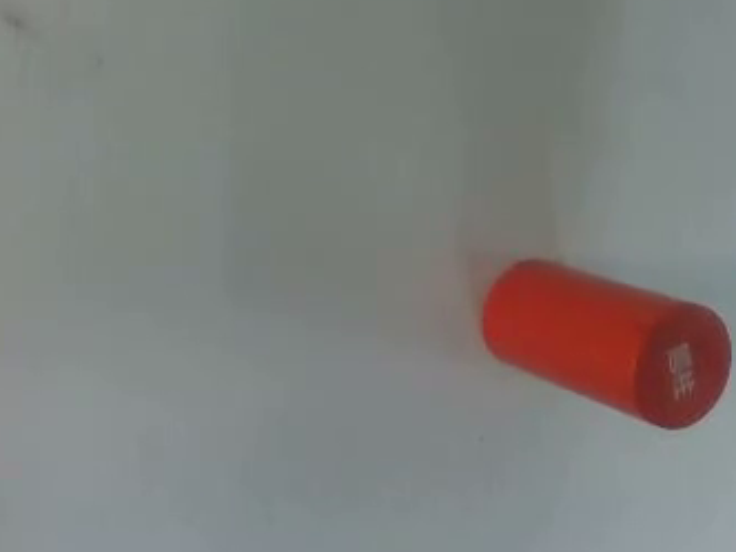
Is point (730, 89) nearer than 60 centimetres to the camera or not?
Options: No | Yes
Yes
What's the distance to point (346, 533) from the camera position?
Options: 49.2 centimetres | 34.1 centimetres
34.1 centimetres
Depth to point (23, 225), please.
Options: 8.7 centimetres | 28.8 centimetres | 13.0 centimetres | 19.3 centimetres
28.8 centimetres
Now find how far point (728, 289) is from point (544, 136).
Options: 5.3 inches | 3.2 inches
3.2 inches
